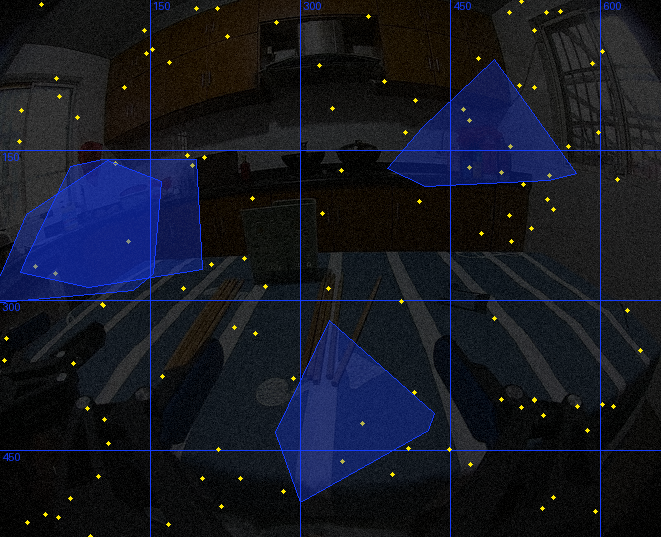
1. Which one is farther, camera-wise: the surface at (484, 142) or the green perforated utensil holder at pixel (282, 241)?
surface at (484, 142)
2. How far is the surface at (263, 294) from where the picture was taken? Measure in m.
0.426
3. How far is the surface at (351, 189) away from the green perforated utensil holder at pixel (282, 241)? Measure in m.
1.158
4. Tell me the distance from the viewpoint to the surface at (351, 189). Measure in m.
1.488
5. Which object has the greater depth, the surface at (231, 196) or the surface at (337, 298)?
surface at (231, 196)
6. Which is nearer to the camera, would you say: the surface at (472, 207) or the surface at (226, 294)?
surface at (226, 294)
